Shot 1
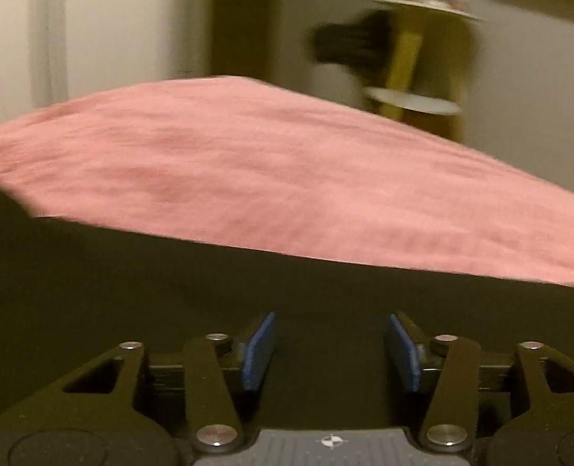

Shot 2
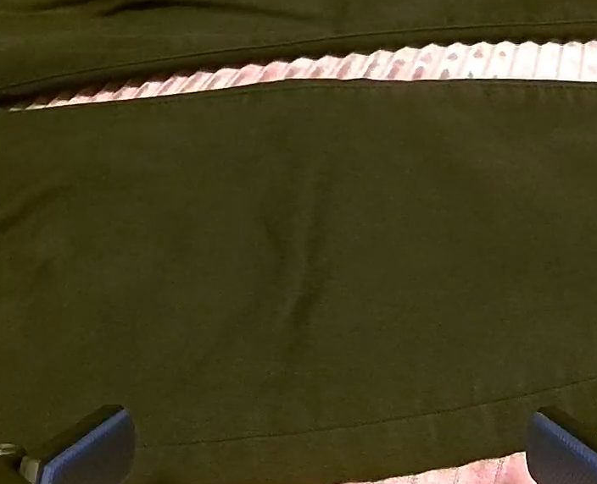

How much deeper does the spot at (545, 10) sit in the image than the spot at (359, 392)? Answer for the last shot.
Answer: It's 5.8 inches farther away.
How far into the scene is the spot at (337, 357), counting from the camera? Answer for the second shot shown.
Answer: Roughly 7.3 inches from the viewpoint.
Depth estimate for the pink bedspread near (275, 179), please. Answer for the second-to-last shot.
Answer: The camera is 10.4 inches from the pink bedspread near (275, 179).
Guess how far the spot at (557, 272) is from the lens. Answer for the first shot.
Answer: I'd estimate 7.3 inches.
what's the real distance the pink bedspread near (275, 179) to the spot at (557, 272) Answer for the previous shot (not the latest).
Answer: The distance is about 7.5 inches.
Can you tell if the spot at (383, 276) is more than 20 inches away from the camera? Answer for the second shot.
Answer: No.
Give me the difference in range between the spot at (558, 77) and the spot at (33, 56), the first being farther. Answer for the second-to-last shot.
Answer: Looks like 8.8 inches.
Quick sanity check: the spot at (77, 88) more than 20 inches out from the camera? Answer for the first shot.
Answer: Yes.
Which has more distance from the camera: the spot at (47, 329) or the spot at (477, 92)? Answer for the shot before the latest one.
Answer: The spot at (477, 92), by depth.
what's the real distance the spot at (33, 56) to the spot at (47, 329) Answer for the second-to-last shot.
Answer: The distance is about 50.8 inches.
